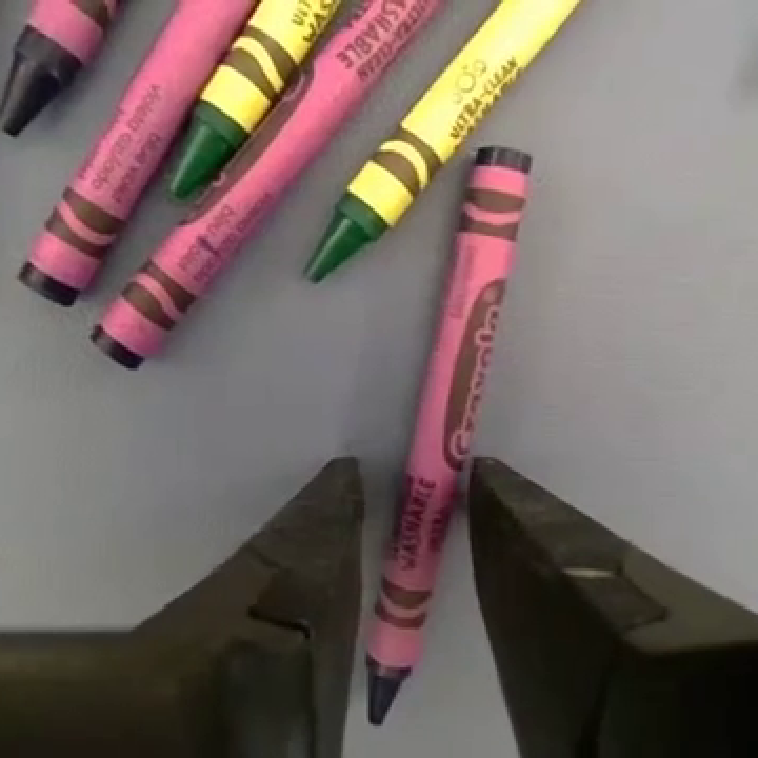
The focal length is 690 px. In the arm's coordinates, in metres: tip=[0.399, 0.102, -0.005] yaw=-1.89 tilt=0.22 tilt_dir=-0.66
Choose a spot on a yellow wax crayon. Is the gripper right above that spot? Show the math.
Yellow wax crayon: at (512, 41)
Where the gripper would land: (418, 492)
Offset right in the picture: about 0.011 m
Offset up in the picture: about 0.067 m
Picture right, in the arm's axes = (cos(yaw), sin(yaw)) = (cos(-1.89), sin(-1.89)) = (-0.314, -0.949)
Picture up, in the arm's axes = (-sin(yaw), cos(yaw)) = (0.949, -0.314)
Move = offset right * picture right + offset up * picture up = 0.011 * (-0.314, -0.949) + 0.067 * (0.949, -0.314) = (0.060, -0.031) m
New position = tip + move = (0.399, 0.102) + (0.060, -0.031) = (0.459, 0.071) m
Length of the move = sqrt(0.060^2 + (-0.031)^2) = 0.068 m
Lined up (within 0.02 m)? 0.068 >= 0.02, so no
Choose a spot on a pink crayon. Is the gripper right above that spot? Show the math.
Pink crayon: at (340, 74)
Where the gripper would land: (418, 492)
Offset right in the picture: about -0.014 m
Offset up in the picture: about 0.061 m
Picture right, in the arm's axes = (cos(yaw), sin(yaw)) = (cos(-1.89), sin(-1.89)) = (-0.314, -0.949)
Picture up, in the arm's axes = (-sin(yaw), cos(yaw)) = (0.949, -0.314)
Move = offset right * picture right + offset up * picture up = -0.014 * (-0.314, -0.949) + 0.061 * (0.949, -0.314) = (0.062, -0.006) m
New position = tip + move = (0.399, 0.102) + (0.062, -0.006) = (0.461, 0.096) m
Length of the move = sqrt(0.062^2 + (-0.006)^2) = 0.062 m
Lined up (within 0.02 m)? 0.062 >= 0.02, so no
